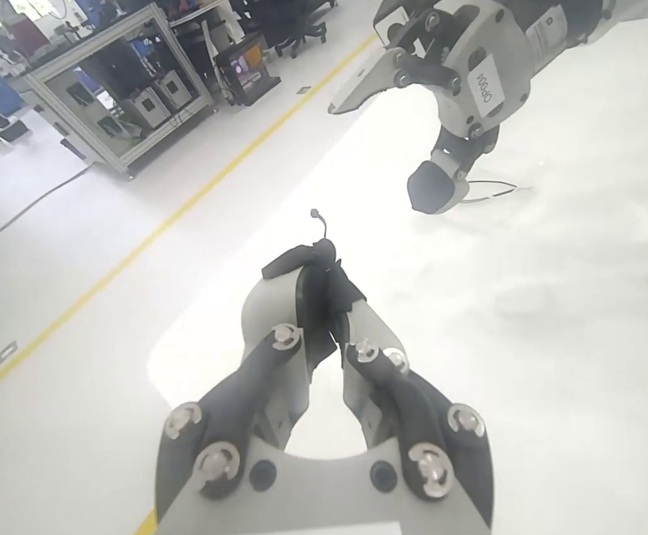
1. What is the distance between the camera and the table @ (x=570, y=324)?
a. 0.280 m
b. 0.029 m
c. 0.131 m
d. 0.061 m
a
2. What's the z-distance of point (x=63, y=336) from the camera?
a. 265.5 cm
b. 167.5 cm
b
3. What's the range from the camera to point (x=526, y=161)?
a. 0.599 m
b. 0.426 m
b
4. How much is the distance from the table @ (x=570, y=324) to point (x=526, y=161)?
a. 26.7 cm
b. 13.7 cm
a
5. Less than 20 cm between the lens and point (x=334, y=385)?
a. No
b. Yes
a
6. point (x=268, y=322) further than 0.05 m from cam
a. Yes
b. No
a
